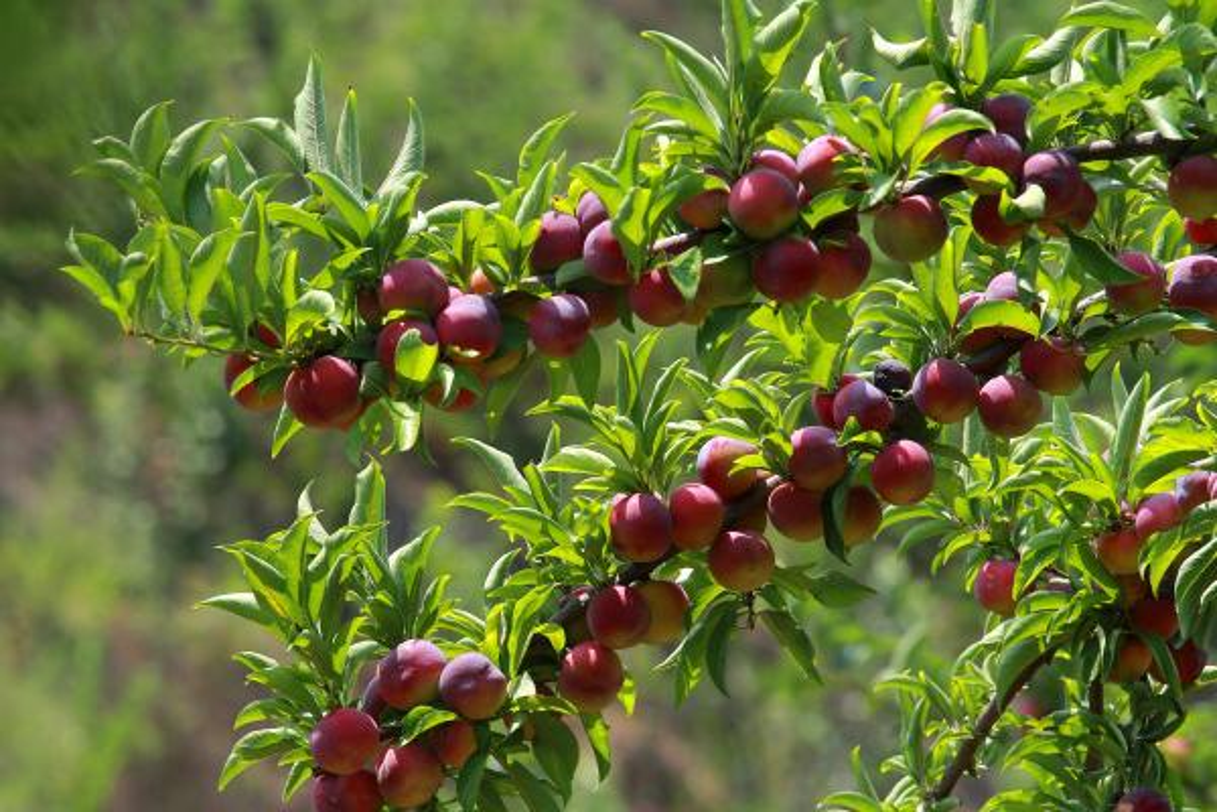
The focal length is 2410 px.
How far from the camera would you say the green leaf at (313, 122) is? Round it.
4 feet.

How far into the scene is point (1023, 55), counting from the camera? Round it.
4 feet.

does the camera sit more than 2.8 feet from point (351, 366)
True or false?
True.

does point (994, 360) sit further than 7 feet away from the lens
True or false?
False.

Point (996, 63): more than 7 feet from the lens or not? True or false?
False.

